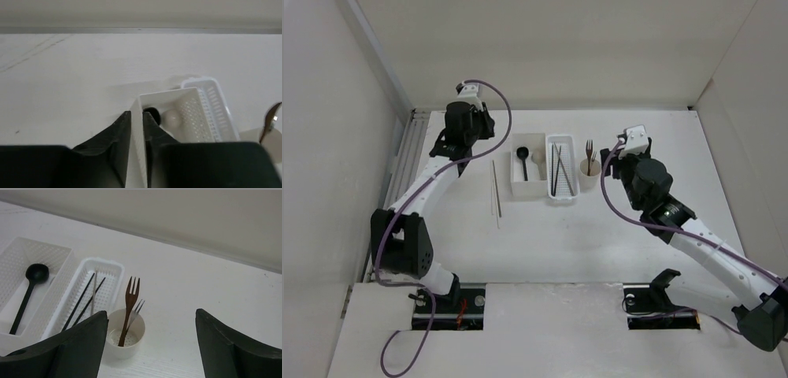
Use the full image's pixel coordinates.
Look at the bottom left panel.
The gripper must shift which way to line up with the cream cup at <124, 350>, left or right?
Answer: left
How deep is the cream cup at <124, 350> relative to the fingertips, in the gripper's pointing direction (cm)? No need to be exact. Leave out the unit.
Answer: 6
